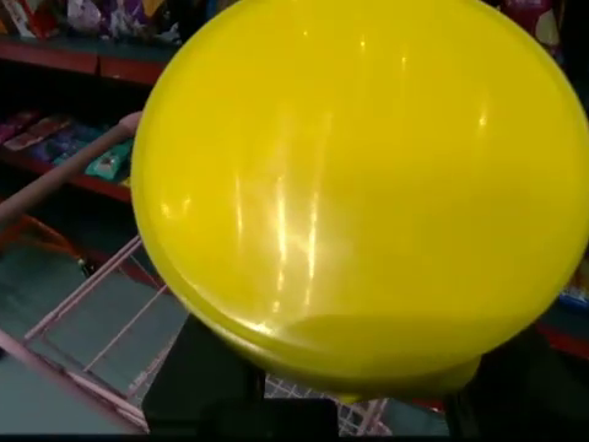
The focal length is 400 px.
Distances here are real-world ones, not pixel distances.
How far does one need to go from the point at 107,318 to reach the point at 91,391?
3.438 feet

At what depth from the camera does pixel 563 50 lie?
25.32 inches

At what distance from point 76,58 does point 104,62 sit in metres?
0.088

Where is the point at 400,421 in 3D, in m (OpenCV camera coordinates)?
(0.304, 0.574, 1.109)

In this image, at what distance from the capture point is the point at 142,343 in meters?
1.419

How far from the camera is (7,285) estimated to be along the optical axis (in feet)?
5.574

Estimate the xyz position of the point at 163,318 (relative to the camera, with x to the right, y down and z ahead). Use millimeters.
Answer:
(-472, 356, 1461)

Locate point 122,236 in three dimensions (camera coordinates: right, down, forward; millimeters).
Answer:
(-678, 62, 1602)

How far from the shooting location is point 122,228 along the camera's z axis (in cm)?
162.7

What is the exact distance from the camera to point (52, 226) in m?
1.717

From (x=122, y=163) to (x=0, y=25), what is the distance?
43.3cm

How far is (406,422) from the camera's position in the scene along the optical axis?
1105 millimetres

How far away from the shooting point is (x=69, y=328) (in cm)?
150.8

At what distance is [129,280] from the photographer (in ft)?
5.229

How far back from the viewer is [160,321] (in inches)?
57.41
